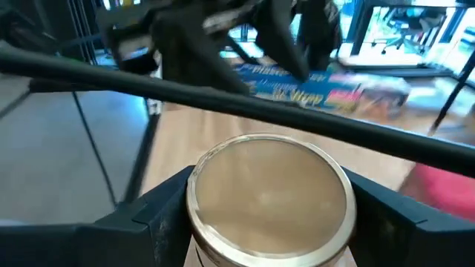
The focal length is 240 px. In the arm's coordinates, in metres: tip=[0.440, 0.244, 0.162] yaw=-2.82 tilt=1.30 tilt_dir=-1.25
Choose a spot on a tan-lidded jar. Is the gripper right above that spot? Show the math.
Tan-lidded jar: at (269, 196)
Where the gripper would land: (264, 175)
Gap right in the image ≈ -0.001 m
Gap up in the image ≈ -0.022 m
Image right, in the arm's axes = (cos(yaw), sin(yaw)) = (cos(-2.82), sin(-2.82)) = (-0.949, -0.316)
Image up, in the arm's axes = (-sin(yaw), cos(yaw)) = (0.316, -0.949)
Move = gap right × image right + gap up × image up = -0.001 × (-0.949, -0.316) + (-0.022) × (0.316, -0.949) = (-0.006, 0.021) m
New position = tip + move = (0.440, 0.244) + (-0.006, 0.021) = (0.434, 0.265) m
Length of the move = √((-0.006)² + 0.021²) = 0.022 m
Lined up (within 0.02 m)? 0.022 ≥ 0.02, so no
